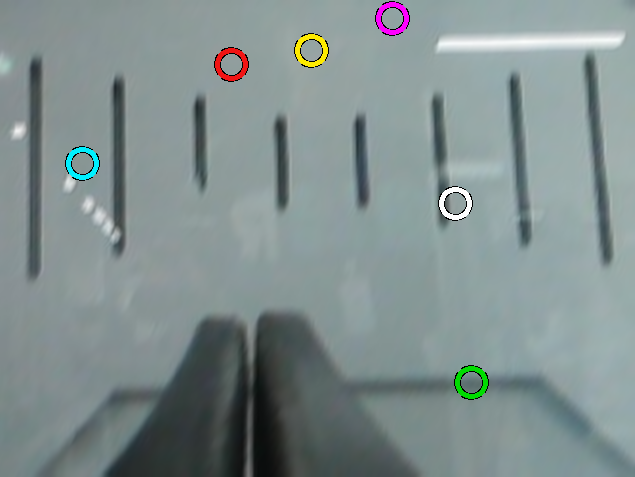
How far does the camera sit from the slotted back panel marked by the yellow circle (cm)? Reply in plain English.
I'd say 114.9cm.
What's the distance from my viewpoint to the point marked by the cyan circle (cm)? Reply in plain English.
I'd estimate 109.6cm.
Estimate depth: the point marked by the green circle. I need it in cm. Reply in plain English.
I'd estimate 114.9cm.
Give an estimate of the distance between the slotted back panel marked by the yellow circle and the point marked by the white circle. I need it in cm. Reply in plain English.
25.7cm or so.
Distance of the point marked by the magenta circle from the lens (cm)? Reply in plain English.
I'd estimate 117.0cm.
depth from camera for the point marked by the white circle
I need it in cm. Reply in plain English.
Estimated at 115.9cm.
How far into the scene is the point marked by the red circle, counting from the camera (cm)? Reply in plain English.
It's roughly 113.3cm from the lens.
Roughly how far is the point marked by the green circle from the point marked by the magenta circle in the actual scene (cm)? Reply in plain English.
Estimated: 45.5cm.
